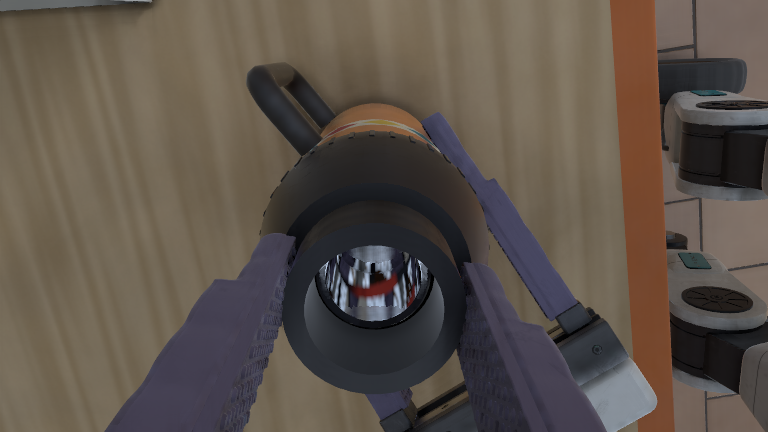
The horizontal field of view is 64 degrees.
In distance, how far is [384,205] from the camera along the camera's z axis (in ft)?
0.65

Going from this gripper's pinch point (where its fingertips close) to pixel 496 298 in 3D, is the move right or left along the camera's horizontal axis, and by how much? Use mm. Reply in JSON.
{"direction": "right", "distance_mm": 35}

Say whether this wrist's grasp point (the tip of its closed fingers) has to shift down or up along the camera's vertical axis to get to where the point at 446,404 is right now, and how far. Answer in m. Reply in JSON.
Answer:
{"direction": "down", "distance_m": 0.076}

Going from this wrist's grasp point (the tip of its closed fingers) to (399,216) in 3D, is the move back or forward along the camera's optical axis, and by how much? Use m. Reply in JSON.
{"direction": "back", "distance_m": 0.019}

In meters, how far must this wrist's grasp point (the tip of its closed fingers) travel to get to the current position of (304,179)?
0.04

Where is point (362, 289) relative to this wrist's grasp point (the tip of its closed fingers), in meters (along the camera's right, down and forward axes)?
(-0.005, 0.007, 0.034)

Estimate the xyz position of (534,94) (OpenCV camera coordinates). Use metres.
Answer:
(0.100, -0.081, 0.405)

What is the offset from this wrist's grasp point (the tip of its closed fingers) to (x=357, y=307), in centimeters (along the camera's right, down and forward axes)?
(-0.7, 1.1, 1.7)

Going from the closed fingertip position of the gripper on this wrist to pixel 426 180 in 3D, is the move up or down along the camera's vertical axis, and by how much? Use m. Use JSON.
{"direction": "up", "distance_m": 0.035}

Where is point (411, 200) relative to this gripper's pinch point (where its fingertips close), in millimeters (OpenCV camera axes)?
(12, -27, -3)

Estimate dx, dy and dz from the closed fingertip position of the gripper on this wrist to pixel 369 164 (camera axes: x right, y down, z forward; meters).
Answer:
(-0.002, -0.040, 0.004)

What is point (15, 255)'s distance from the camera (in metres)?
0.43

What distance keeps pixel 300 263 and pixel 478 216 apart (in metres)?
0.08

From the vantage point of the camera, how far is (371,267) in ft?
0.85

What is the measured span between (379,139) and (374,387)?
89mm

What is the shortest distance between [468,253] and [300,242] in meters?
0.06

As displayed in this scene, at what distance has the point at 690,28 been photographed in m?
1.15

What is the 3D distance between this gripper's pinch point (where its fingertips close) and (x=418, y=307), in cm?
3.0

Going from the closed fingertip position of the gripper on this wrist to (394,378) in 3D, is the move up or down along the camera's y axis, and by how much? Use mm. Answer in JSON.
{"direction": "down", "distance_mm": 28}

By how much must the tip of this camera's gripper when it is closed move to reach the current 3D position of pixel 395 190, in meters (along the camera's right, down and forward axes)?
(0.007, -0.031, -0.004)
